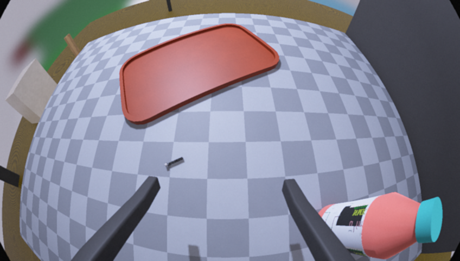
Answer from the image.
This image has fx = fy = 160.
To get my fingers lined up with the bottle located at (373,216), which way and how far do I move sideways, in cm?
right 11.5 centimetres
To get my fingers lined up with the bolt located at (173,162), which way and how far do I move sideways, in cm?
left 6.3 centimetres
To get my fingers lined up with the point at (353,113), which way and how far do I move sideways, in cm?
right 23.2 centimetres
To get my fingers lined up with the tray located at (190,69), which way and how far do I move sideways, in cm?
left 6.5 centimetres
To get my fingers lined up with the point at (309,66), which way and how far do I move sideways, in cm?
right 16.6 centimetres
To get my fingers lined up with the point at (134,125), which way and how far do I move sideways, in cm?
left 14.0 centimetres
